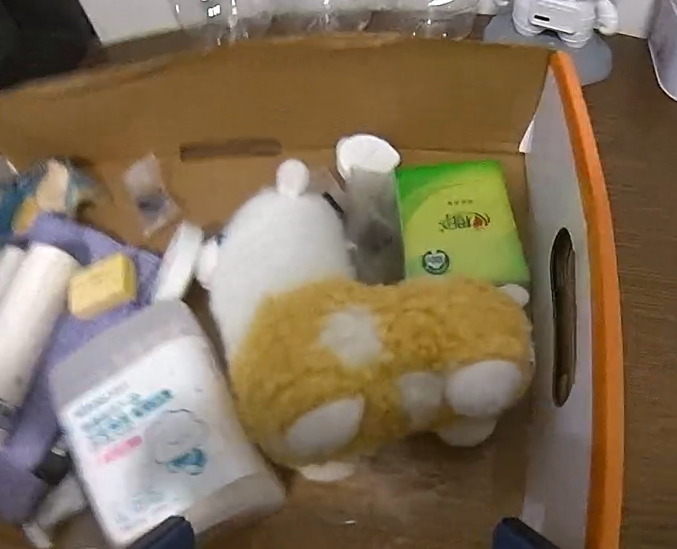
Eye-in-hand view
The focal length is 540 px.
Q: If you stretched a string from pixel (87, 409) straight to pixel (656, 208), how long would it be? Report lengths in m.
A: 0.274 m
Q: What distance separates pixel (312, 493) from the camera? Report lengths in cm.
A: 19.8 cm
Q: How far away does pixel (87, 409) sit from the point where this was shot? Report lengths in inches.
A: 7.1 in
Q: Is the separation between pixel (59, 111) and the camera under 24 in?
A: yep
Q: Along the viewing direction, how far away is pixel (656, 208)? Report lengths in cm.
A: 24.8 cm
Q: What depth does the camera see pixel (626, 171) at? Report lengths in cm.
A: 26.3 cm
